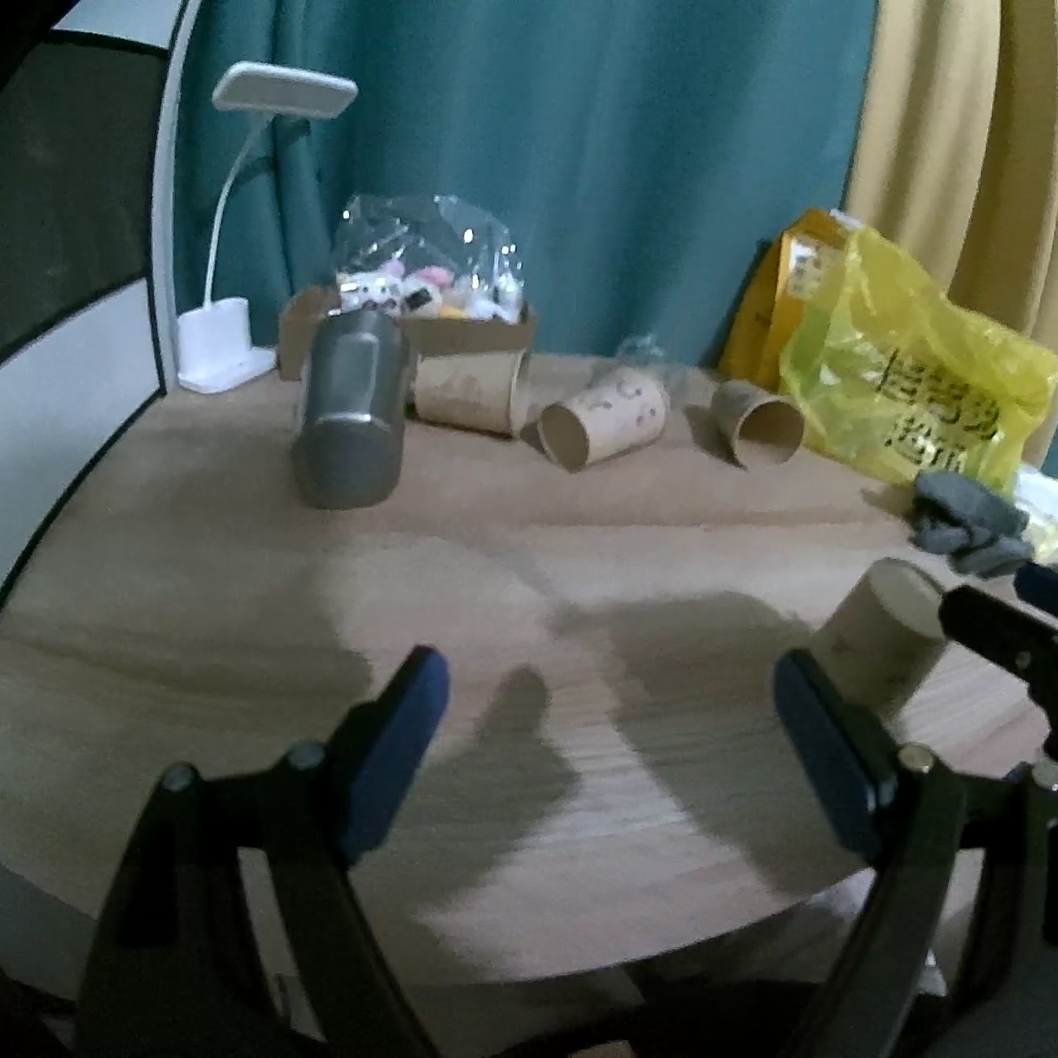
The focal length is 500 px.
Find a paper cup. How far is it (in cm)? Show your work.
Location: (616, 417)
Edges: (544, 450), (665, 389)
Size in pixels = √((665 - 544)² + (450 - 389)²) = 136 px
True size ≈ 10.6 cm
Depth = focal length · true size / size in pixels = 500 · 10.6 / 136 = 39.0 cm
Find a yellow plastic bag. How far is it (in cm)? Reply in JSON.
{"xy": [901, 380], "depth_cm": 46.4}
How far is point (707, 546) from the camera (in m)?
0.331
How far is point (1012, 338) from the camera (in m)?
0.359
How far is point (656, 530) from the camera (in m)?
0.336
